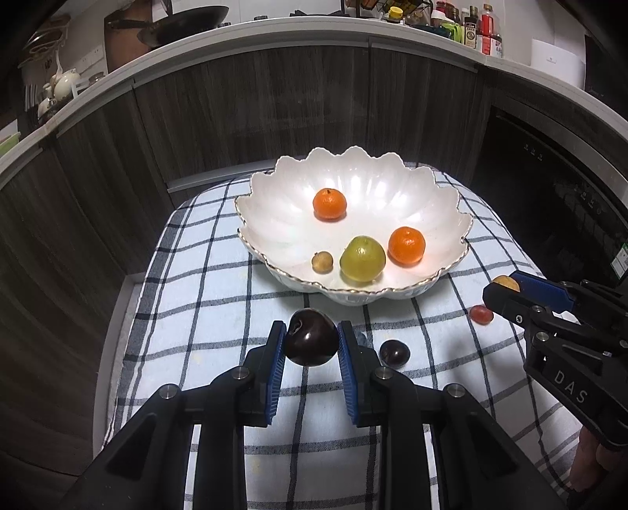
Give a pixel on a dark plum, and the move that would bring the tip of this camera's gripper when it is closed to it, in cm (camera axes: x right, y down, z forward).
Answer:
[310,342], offset (0.0, 0.0, -2.3)

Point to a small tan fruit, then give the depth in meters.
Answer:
(322,260), 0.261 meters

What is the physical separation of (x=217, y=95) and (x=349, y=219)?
45.3cm

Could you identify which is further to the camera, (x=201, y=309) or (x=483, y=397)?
(x=201, y=309)

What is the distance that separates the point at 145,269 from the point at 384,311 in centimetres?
95.5

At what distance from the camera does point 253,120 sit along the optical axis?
509 mm

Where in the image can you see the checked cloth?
(204, 297)

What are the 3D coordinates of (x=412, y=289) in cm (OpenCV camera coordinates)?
(8.1, 1.8, 18.2)

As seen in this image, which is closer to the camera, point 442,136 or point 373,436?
point 373,436

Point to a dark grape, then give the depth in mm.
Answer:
[394, 352], 190 mm

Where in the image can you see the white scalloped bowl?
(451,219)

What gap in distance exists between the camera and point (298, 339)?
4.24 inches

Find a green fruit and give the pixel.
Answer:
[361, 258]

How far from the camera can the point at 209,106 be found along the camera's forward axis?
45.5cm

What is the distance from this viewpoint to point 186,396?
0.063 m

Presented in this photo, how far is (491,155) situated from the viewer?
530 millimetres

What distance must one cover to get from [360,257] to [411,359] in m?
0.112

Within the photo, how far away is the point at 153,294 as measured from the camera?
0.852ft

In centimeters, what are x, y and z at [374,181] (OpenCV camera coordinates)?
(10.2, -13.8, 36.1)

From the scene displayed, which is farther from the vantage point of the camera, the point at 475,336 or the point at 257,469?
the point at 475,336

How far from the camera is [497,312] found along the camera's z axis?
0.119 metres

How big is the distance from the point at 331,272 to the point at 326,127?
0.465 metres

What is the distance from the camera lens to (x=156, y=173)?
0.550 meters
